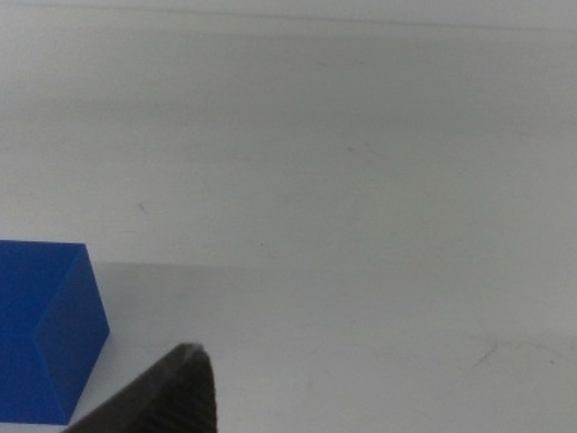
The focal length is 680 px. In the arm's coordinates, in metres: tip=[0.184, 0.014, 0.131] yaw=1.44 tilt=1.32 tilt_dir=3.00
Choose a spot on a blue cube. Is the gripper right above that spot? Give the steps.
Blue cube: pixel (0, 329)
Going straight down, the gripper lands: below the picture
Offset right in the picture: about -0.133 m
Offset up in the picture: about 0.092 m
Picture right, in the arm's axes = (cos(yaw), sin(yaw)) = (cos(1.44), sin(1.44)) = (0.130, 0.991)
Picture up, in the arm's axes = (-sin(yaw), cos(yaw)) = (-0.991, 0.130)
Move = offset right * picture right + offset up * picture up = -0.133 * (0.130, 0.991) + 0.092 * (-0.991, 0.130) = (-0.108, -0.120) m
Goal = tip + move = (0.184, 0.014) + (-0.108, -0.120) = (0.076, -0.106) m
Distance to move = sqrt((-0.108)^2 + (-0.120)^2) = 0.161 m
Lined up (within 0.02 m)? 0.161 >= 0.02, so no
